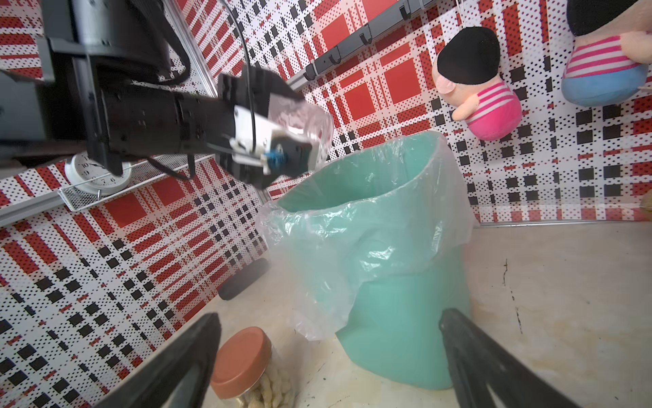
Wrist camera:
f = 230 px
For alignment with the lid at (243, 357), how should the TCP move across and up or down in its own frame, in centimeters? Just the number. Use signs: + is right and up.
(-11.5, -22.2)

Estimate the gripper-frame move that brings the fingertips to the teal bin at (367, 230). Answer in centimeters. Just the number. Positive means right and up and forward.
(3.3, -2.2, 10.5)

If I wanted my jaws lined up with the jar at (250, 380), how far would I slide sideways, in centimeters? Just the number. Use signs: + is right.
-10.0

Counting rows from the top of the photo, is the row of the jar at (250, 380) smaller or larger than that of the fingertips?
Larger.

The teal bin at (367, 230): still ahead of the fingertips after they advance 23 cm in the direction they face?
Nope.

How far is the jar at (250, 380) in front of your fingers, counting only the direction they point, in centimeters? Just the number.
10.0

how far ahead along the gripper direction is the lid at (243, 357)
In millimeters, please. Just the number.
121

